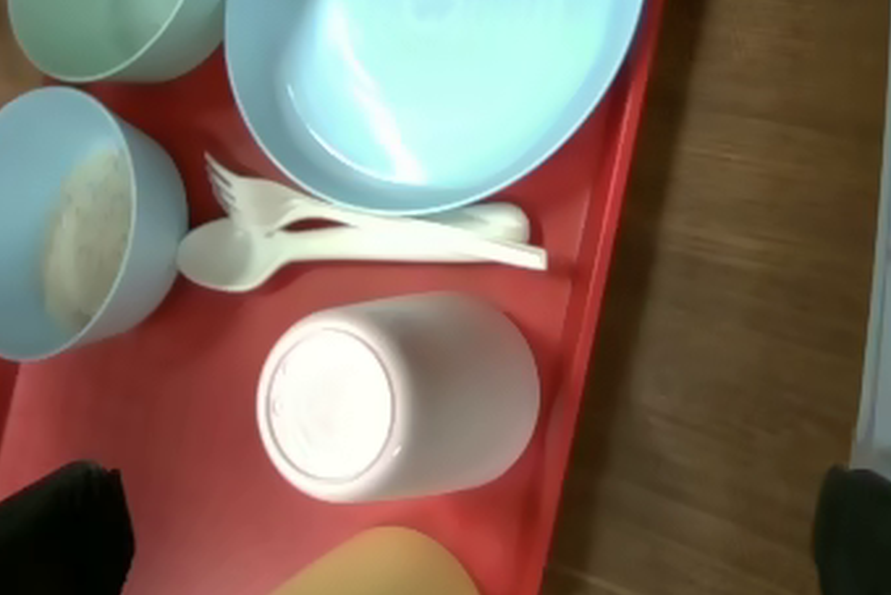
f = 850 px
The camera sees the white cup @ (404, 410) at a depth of 24.2 centimetres.
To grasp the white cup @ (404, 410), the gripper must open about 5.9 centimetres.
